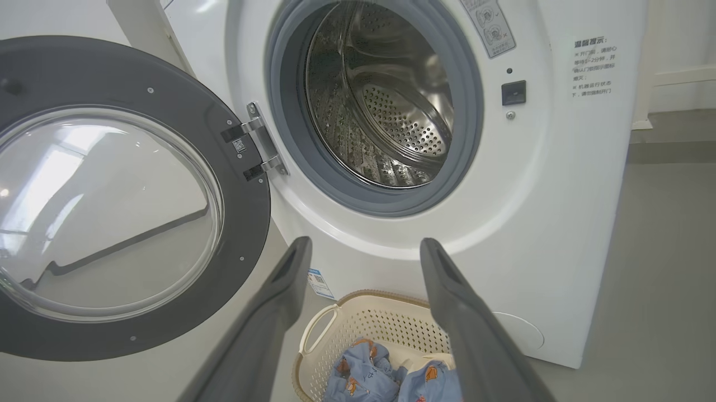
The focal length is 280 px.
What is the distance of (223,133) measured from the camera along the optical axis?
0.460 meters

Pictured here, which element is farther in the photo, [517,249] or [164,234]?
[164,234]

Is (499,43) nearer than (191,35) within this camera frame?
Yes

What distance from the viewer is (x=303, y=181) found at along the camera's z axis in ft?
1.770

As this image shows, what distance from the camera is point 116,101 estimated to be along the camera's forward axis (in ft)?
1.189

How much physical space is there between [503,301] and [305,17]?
0.492 m

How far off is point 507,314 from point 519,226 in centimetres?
18.0

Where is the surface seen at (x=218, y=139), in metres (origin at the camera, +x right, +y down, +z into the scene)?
(-0.226, -0.136, 0.455)

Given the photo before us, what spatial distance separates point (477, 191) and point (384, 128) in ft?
1.569

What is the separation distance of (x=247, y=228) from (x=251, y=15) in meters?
0.336

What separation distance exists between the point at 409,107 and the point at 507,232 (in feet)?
1.561

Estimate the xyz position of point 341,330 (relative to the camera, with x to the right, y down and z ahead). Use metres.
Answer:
(-0.031, 0.226, 0.573)

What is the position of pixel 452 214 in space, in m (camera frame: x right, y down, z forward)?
(0.141, -0.011, 0.407)

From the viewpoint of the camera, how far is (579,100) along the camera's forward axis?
9.49 inches

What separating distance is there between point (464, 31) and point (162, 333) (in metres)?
0.612

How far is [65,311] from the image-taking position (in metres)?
0.375

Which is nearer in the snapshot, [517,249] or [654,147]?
[517,249]

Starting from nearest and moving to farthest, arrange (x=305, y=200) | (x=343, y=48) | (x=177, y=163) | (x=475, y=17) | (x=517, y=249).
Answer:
(x=475, y=17)
(x=517, y=249)
(x=177, y=163)
(x=305, y=200)
(x=343, y=48)

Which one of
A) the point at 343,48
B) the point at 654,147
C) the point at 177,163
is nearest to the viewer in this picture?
the point at 177,163

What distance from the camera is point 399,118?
0.741 metres

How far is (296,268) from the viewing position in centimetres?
9.1

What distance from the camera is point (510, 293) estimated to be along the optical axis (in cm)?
41.3

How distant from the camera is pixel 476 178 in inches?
14.05
